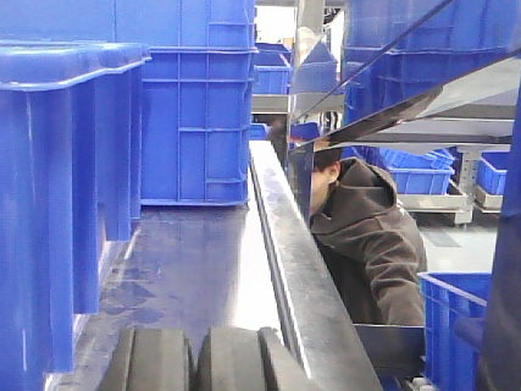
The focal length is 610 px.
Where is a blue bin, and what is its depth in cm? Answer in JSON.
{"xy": [197, 89], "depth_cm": 62.8}
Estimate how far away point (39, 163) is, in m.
0.26
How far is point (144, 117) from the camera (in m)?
0.64
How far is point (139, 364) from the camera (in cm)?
9.9
